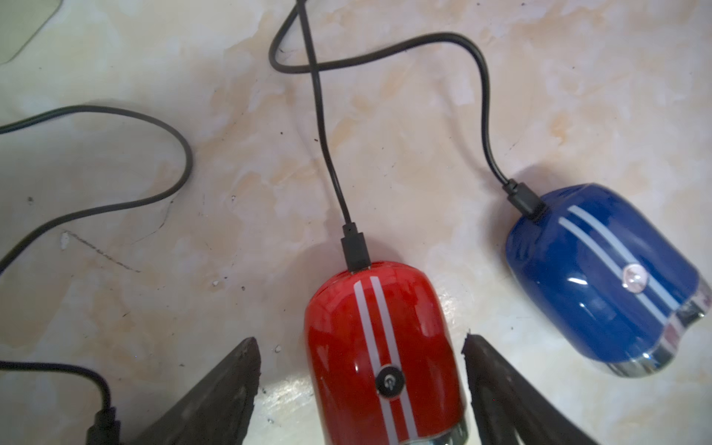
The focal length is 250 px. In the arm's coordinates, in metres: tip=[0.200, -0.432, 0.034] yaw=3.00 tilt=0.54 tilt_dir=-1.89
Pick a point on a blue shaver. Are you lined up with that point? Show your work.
Blue shaver: pixel (601, 281)
Going straight down, the gripper lands at: (357, 355)
Offset right in the image ≈ 0.093 m
Offset up in the image ≈ 0.025 m
Image right, in the arm's axes = (cos(yaw), sin(yaw)) = (cos(3.00), sin(3.00)) = (-0.990, 0.141)
Image up, in the arm's axes = (-sin(yaw), cos(yaw)) = (-0.141, -0.990)
Move = offset right · image right + offset up · image up = 0.093 · (-0.990, 0.141) + 0.025 · (-0.141, -0.990) = (-0.096, -0.012) m
Goal = tip + move = (0.200, -0.432) + (-0.096, -0.012) = (0.104, -0.444) m
Distance to move = √((-0.096)² + (-0.012)²) = 0.097 m
Lined up (within 0.02 m)? 0.097 ≥ 0.02, so no
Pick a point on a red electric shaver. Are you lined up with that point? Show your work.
Red electric shaver: pixel (381, 346)
Going straight down, the gripper lands at: (357, 355)
Offset right in the image ≈ 0.006 m
Offset up in the image ≈ 0.009 m
Image right, in the arm's axes = (cos(yaw), sin(yaw)) = (cos(3.00), sin(3.00)) = (-0.990, 0.141)
Image up, in the arm's axes = (-sin(yaw), cos(yaw)) = (-0.141, -0.990)
Move = offset right · image right + offset up · image up = 0.006 · (-0.990, 0.141) + 0.009 · (-0.141, -0.990) = (-0.007, -0.008) m
Goal = tip + move = (0.200, -0.432) + (-0.007, -0.008) = (0.193, -0.440) m
Distance to move = √((-0.007)² + (-0.008)²) = 0.011 m
Lined up (within 0.02 m)? 0.011 < 0.02, so yes
